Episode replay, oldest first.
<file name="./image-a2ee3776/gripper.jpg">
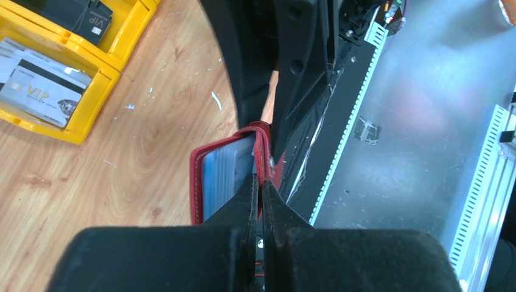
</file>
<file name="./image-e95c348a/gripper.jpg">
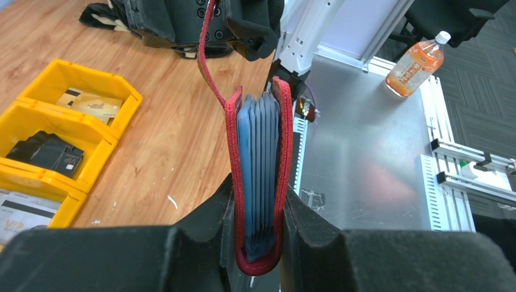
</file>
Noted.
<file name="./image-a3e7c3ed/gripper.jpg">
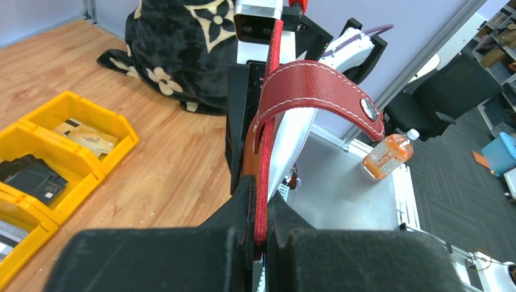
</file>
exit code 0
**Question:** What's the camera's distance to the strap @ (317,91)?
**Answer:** approx. 90 millimeters

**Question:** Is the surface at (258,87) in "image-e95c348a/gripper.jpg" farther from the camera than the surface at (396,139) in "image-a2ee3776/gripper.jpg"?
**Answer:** yes

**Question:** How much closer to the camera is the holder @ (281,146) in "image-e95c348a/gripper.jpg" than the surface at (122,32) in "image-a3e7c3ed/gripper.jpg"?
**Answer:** 819 millimeters

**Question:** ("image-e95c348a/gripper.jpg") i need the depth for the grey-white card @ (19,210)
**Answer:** approx. 442 millimeters

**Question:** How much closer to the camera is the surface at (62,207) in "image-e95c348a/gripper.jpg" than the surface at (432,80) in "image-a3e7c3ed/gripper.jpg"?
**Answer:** 2058 millimeters

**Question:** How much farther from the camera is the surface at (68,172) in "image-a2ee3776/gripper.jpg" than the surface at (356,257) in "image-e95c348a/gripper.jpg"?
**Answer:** 351 millimeters

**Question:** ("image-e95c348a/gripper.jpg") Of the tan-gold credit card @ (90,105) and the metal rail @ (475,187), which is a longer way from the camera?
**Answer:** the metal rail

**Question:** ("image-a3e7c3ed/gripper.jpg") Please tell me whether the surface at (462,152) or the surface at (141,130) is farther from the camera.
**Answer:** the surface at (462,152)

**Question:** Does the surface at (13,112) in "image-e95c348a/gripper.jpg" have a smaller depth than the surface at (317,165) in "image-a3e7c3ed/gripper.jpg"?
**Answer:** yes

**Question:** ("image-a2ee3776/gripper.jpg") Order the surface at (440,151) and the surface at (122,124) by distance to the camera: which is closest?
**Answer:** the surface at (122,124)

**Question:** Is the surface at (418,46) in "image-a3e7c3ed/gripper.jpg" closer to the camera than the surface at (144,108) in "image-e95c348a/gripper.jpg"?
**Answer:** no

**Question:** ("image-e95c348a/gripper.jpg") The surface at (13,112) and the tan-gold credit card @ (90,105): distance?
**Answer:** approx. 132 millimeters

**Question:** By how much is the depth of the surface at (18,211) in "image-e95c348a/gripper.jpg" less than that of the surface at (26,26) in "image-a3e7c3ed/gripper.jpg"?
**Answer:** 289 millimeters

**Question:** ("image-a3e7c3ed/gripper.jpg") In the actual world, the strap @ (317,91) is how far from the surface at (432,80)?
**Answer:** approx. 2961 millimeters

